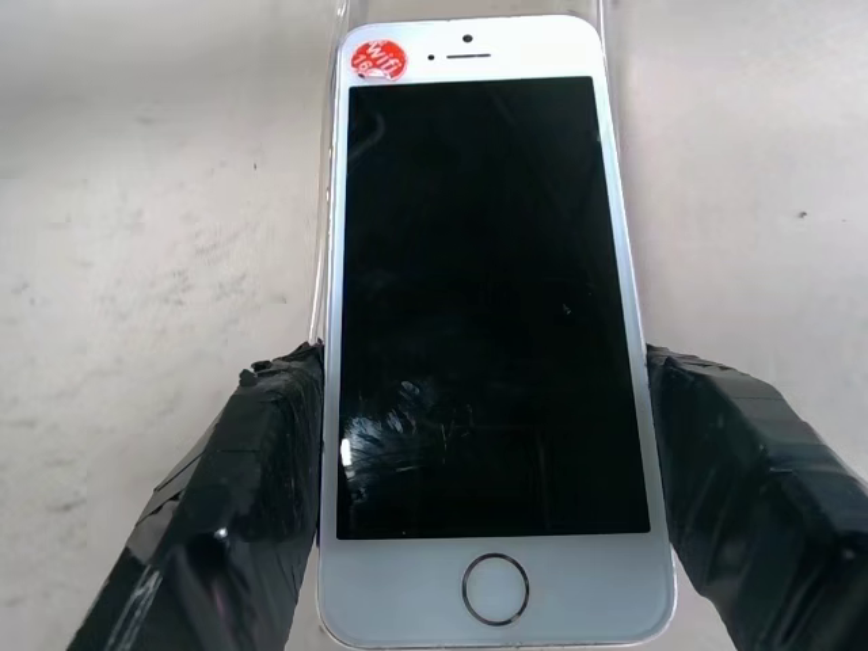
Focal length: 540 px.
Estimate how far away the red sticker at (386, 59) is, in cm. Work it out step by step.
Physical size ≈ 1.1 cm
Edge pixels: (351, 59), (406, 59)
Size in pixels = 406 − 351 = 55 px
Depth = focal length × physical size / size in pixels = 540 × 1.1 / 55 = 10.8 cm
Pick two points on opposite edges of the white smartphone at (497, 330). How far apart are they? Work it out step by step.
Physical size ≈ 5.5 cm
Edge pixels: (327, 333), (640, 329)
Size in pixels = √((640 − 327)² + (333 − 329)²) = 313 px
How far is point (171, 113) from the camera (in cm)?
11.8
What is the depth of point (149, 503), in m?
0.061
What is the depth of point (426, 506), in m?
0.086
